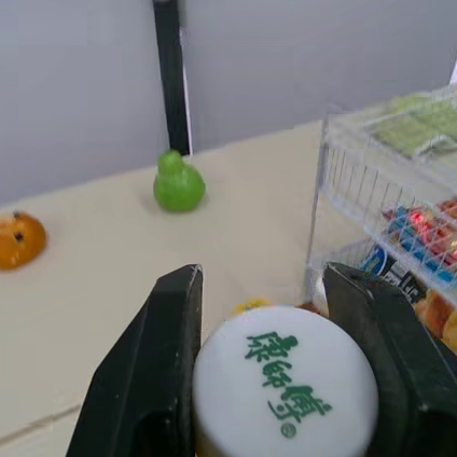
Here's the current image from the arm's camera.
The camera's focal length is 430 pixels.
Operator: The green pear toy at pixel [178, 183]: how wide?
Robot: Approx. 8 centimeters
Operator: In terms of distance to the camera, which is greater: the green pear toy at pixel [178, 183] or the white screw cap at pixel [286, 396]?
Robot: The green pear toy
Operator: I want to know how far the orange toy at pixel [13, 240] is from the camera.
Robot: Approx. 53 centimeters
